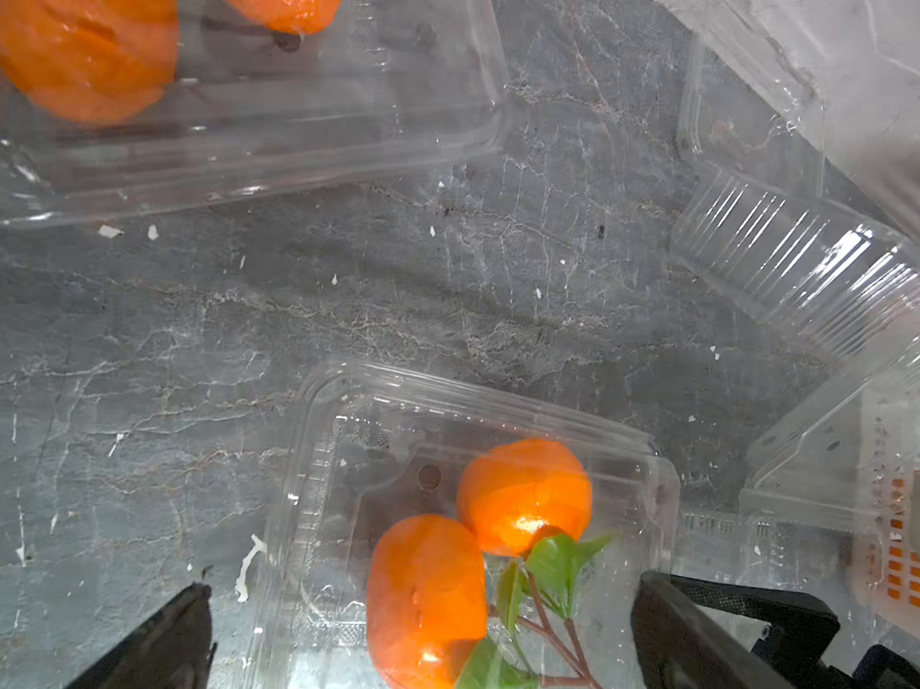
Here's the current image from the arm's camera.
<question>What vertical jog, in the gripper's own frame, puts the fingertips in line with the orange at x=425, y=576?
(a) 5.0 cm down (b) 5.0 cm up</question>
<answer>(a) 5.0 cm down</answer>
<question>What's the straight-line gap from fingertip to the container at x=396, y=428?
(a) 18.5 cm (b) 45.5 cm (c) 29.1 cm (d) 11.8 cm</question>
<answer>(d) 11.8 cm</answer>
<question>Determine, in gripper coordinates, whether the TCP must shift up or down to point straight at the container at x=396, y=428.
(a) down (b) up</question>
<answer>(a) down</answer>
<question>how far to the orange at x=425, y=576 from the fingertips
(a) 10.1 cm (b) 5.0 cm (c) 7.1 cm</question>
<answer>(c) 7.1 cm</answer>
